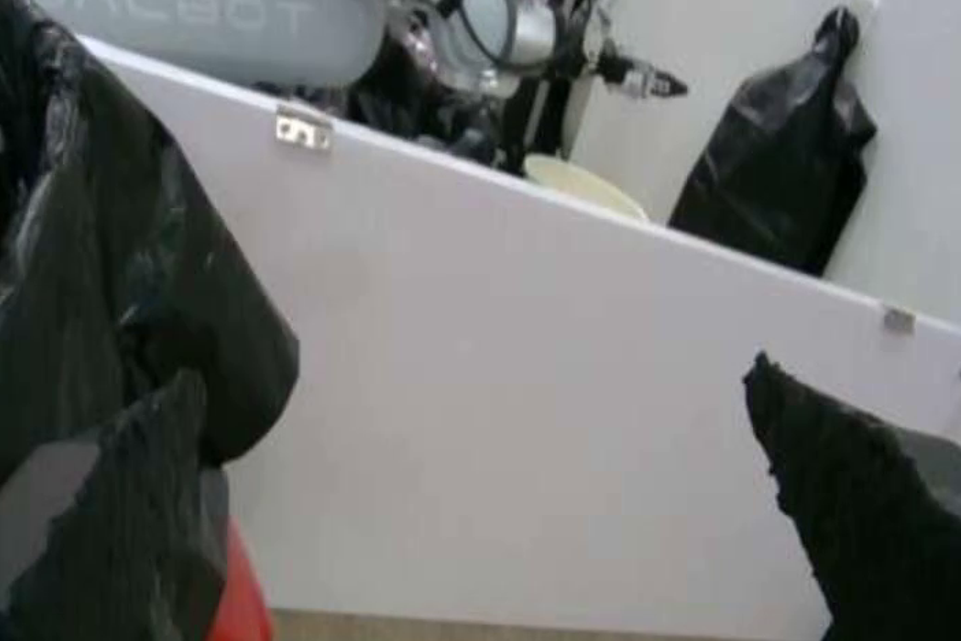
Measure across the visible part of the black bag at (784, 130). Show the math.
Actual size ≈ 24.2 cm
Edge pixels: (729, 104), (863, 168)
Size in pixels = √((863 - 729)² + (168 - 104)²) = 148 px
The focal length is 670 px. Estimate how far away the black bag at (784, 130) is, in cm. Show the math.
Distance = focal length × actual size / size in pixels = 670 × 24.2 / 148 = 109.6 cm
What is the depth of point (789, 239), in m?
1.070
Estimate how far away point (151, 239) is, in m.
0.214
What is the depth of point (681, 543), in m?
0.805
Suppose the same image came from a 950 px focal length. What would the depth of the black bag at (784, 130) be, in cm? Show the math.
Distance = focal length × actual size / size in pixels = 950 × 24.2 / 148 = 155.3 cm
